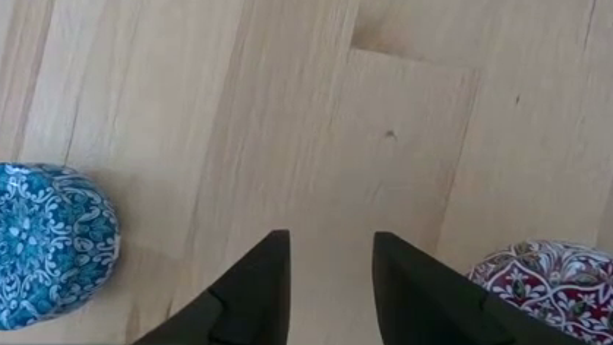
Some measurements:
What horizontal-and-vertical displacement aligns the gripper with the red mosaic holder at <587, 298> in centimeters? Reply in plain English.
Jog 6.1 centimetres to the right and 1.3 centimetres down.
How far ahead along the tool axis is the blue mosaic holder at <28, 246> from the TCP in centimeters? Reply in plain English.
Roughly 4.8 centimetres.
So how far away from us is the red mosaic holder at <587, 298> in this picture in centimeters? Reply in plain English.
That's 11.4 centimetres.
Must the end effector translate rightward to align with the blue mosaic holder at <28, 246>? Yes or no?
No.
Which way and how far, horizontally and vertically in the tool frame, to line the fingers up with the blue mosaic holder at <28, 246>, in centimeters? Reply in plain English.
In gripper coordinates, pointing the fingers straight at the blue mosaic holder at <28, 246> calls for a shift of 10.2 centimetres to the left and 2.5 centimetres down.
